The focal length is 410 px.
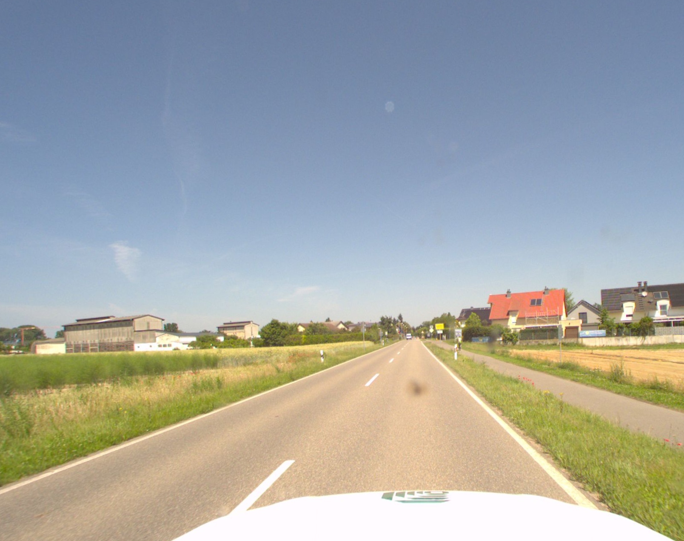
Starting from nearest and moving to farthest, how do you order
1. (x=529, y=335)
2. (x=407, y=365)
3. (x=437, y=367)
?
(x=437, y=367)
(x=407, y=365)
(x=529, y=335)

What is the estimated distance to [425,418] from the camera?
7097 millimetres

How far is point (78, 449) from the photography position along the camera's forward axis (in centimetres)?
656

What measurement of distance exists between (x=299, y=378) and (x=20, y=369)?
10.6 meters

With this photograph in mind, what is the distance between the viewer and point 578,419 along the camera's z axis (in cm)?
653

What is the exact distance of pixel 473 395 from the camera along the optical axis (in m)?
9.38

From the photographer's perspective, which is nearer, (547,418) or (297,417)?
(547,418)

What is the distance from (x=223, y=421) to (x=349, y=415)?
254 centimetres

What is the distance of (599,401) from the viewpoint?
9.97m

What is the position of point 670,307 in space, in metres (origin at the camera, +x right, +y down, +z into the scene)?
(57.56, 5.71, 63.95)

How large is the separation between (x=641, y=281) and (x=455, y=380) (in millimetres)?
77503

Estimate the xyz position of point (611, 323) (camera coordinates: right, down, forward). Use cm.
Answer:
(4319, 798, 5961)

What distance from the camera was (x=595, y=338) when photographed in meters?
60.5

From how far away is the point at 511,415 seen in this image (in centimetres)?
654

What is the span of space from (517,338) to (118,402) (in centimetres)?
6748

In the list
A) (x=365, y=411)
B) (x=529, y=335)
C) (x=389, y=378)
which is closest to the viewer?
(x=365, y=411)

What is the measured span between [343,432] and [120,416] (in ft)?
16.7

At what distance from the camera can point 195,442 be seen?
6.57 metres

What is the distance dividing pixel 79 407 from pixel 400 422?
853 centimetres

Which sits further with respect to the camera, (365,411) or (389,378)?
(389,378)

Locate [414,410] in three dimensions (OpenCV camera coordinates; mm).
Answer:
(1487, 2774, 7980)

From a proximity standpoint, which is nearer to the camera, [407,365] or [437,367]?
[437,367]

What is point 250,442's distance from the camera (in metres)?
6.24
